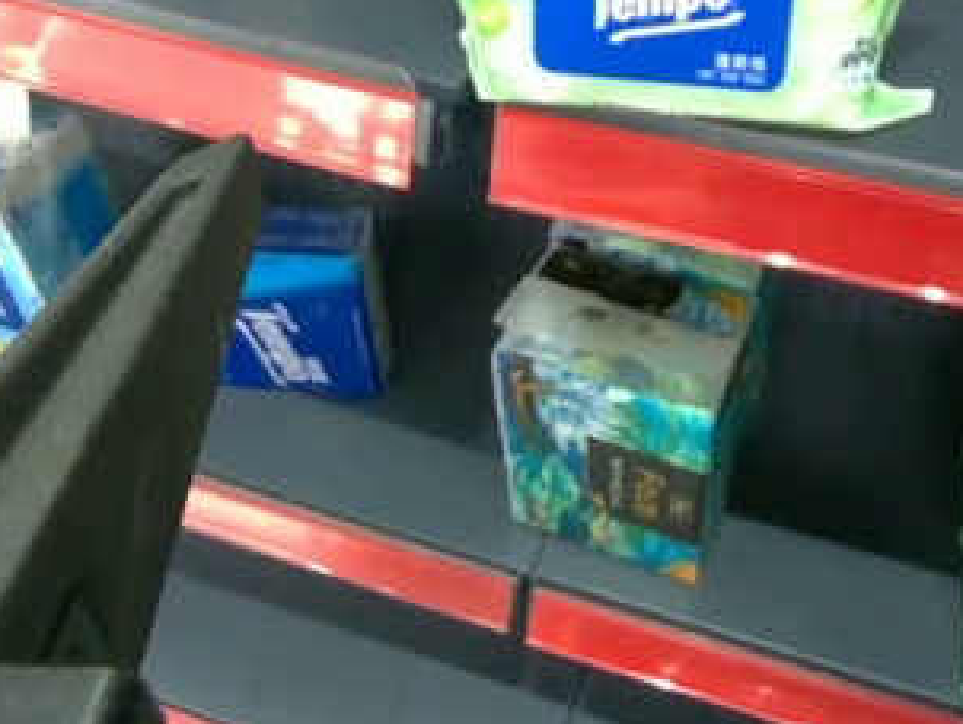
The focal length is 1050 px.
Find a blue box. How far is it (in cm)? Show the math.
Position in the image: (307, 349)
Edge pixels: (304, 390), (324, 210)
Size in the image = sqrt((324 - 304)^2 + (390 - 210)^2) = 181 px
Physical size: about 13.8 cm
Distance from the camera = focal length * physical size / size in the image = 1050 * 13.8 / 181 = 80.1 cm
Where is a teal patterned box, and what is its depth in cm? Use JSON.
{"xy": [626, 387], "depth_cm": 57.1}
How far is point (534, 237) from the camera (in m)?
0.89
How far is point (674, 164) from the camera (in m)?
0.40
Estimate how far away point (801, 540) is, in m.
0.71
